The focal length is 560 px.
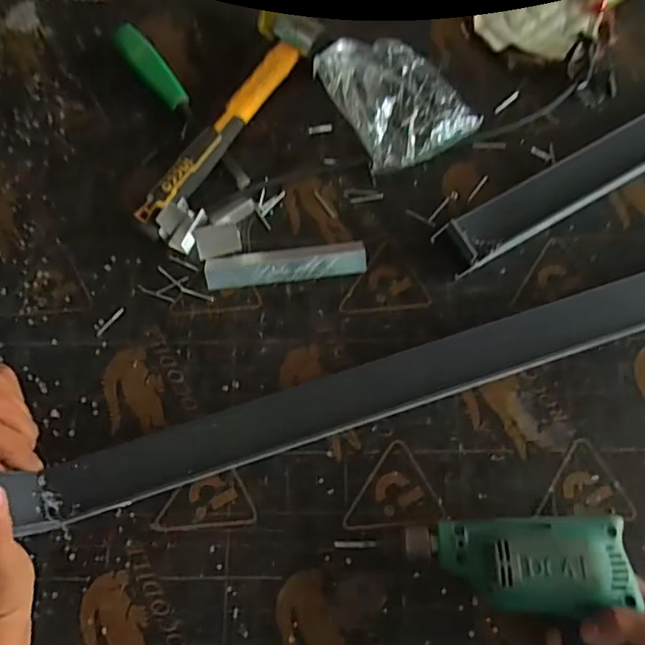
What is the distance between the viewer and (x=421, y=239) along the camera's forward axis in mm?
566

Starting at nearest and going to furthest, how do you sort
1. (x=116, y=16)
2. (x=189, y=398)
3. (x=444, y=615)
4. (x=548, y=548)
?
(x=548, y=548) → (x=444, y=615) → (x=189, y=398) → (x=116, y=16)

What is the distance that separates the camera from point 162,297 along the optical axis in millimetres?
555

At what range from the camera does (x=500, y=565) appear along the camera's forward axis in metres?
0.427

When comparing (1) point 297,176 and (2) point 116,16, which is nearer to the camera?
(1) point 297,176

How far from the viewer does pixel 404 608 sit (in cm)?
47.3

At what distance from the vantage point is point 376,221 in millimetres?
574

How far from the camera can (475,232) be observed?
0.544 metres

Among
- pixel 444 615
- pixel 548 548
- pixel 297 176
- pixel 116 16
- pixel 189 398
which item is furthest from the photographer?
pixel 116 16

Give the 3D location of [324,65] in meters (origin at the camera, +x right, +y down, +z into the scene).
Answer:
(0.002, -0.273, 0.592)

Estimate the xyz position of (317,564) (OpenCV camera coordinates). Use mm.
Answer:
(-4, 209, 483)

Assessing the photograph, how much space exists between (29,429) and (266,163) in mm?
343

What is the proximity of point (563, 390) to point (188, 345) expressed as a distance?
1.171 ft

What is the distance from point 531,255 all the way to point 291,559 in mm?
370

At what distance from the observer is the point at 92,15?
26.02 inches

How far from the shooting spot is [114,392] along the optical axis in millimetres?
528

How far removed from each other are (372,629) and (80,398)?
0.333 meters

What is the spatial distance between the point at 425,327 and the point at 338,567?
0.233 m

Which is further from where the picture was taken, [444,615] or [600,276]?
[600,276]

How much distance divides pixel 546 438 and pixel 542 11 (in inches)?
18.72

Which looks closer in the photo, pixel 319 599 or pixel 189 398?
pixel 319 599

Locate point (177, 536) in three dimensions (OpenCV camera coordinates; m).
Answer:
(-0.127, 0.188, 0.490)

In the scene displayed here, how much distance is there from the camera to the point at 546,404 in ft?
1.694
